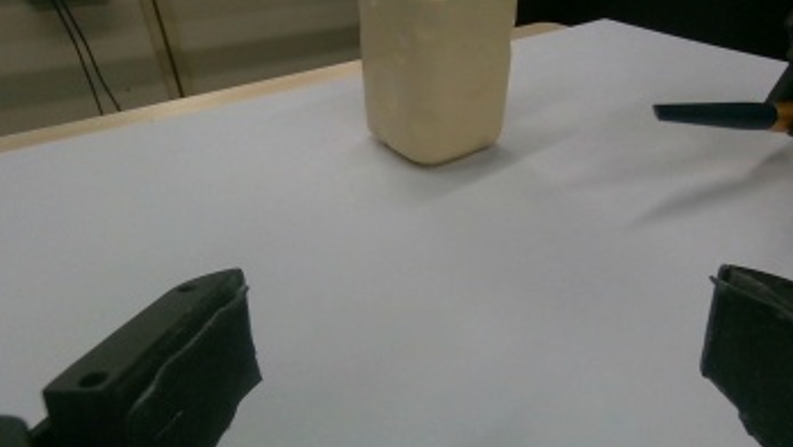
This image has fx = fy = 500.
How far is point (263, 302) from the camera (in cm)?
23.6
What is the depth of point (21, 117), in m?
1.158
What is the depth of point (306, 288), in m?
0.244
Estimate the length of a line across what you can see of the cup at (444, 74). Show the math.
Actual size ≈ 9.7 cm
Opposite edges: (363, 74), (509, 74)
Apparent size = 509 − 363 = 146 px
